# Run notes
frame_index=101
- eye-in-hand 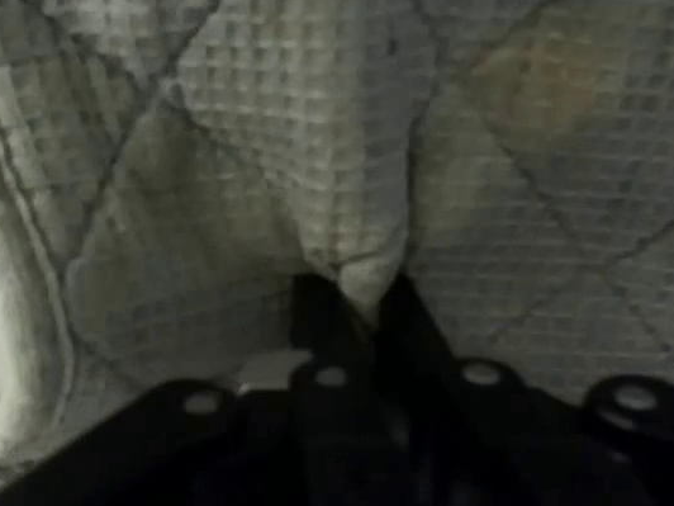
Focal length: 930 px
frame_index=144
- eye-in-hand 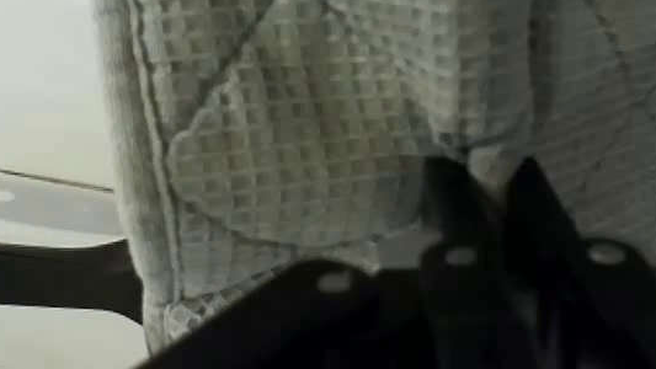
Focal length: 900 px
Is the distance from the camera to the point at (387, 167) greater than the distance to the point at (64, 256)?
no
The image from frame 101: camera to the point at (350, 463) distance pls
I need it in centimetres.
10.3 cm
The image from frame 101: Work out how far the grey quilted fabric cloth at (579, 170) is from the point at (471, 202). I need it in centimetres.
2.0 cm
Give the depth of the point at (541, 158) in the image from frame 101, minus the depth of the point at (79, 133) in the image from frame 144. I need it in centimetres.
-14.6 cm
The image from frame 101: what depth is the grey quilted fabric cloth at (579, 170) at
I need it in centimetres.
17.6 cm
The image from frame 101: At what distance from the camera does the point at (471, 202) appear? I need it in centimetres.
17.5 cm
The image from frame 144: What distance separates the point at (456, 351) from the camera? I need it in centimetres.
10.1 cm
